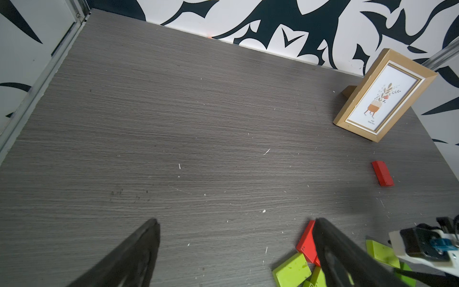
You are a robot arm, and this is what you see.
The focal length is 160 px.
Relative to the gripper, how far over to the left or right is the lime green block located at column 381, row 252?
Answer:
0.288 metres right.
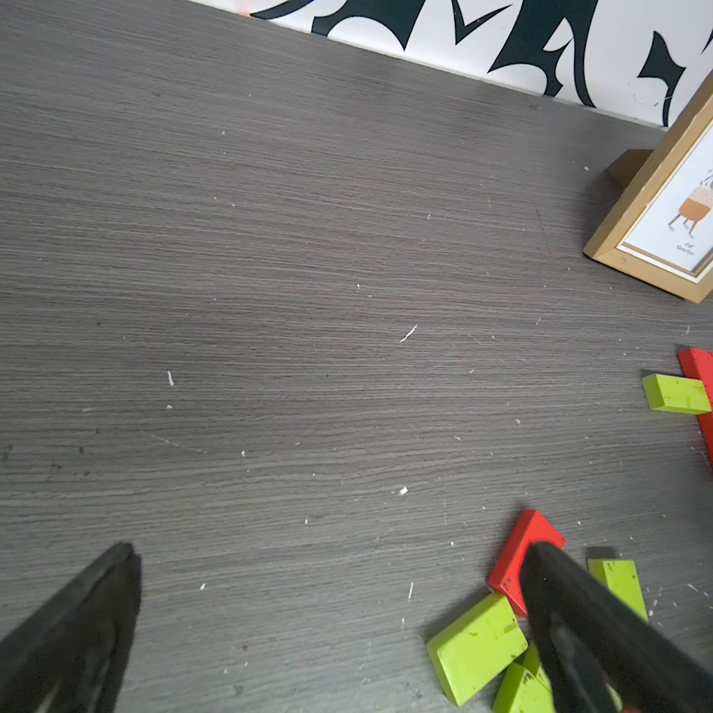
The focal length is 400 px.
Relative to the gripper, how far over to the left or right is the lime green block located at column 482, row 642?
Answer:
0.097 metres right.
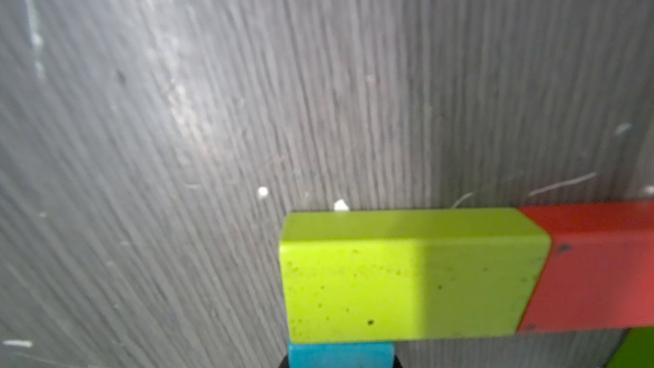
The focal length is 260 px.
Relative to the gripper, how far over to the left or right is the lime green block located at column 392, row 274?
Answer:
0.010 metres right.
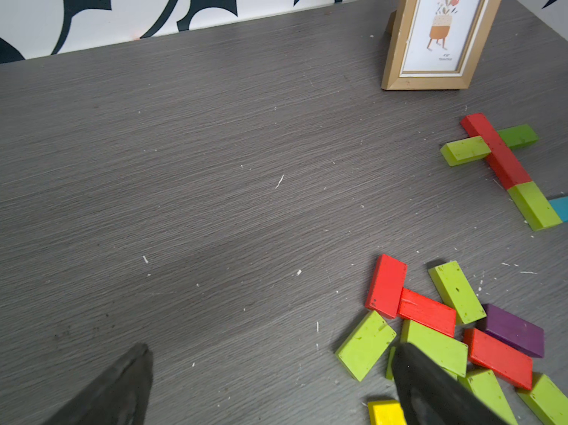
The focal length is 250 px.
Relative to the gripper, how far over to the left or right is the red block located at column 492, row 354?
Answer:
0.221 metres right.
